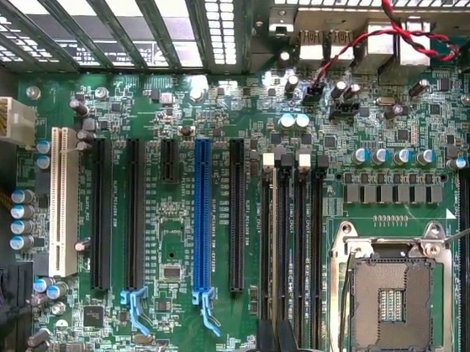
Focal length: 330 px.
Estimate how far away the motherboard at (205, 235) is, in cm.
20.1
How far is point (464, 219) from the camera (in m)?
0.20
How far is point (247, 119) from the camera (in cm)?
20.7
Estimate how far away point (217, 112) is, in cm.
20.6
